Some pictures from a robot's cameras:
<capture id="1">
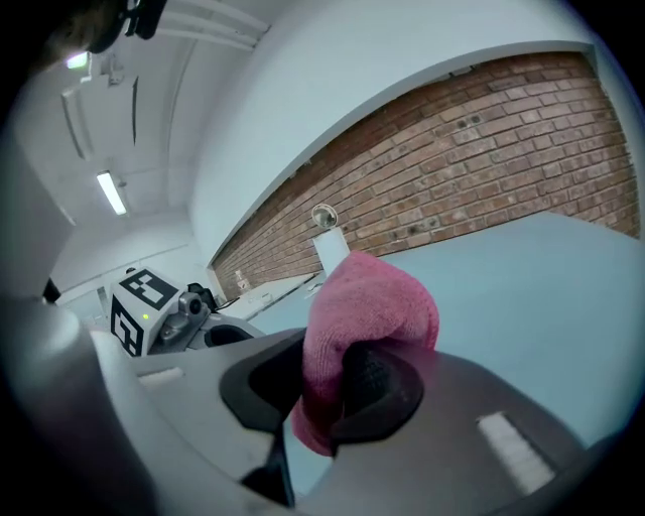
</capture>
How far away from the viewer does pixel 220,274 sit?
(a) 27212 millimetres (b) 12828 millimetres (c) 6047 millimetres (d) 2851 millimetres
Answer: (d)
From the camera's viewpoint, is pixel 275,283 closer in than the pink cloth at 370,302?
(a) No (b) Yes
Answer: (a)
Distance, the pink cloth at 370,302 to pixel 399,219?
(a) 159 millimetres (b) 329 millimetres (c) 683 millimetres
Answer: (c)
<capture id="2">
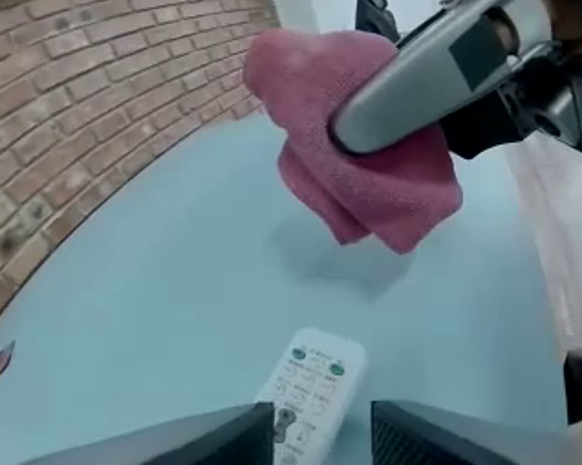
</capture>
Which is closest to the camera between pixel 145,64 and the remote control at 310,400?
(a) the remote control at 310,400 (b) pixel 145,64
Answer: (a)
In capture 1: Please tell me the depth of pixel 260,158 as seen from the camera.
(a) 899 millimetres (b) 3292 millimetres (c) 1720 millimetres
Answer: (a)
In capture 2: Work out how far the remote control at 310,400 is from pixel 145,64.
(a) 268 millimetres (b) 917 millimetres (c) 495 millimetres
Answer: (b)
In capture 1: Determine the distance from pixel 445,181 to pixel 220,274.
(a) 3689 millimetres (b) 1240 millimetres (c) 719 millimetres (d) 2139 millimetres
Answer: (a)
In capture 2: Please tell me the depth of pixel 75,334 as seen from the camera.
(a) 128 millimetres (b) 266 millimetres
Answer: (b)
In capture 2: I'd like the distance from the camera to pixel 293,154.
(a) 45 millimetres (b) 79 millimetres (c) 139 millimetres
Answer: (c)
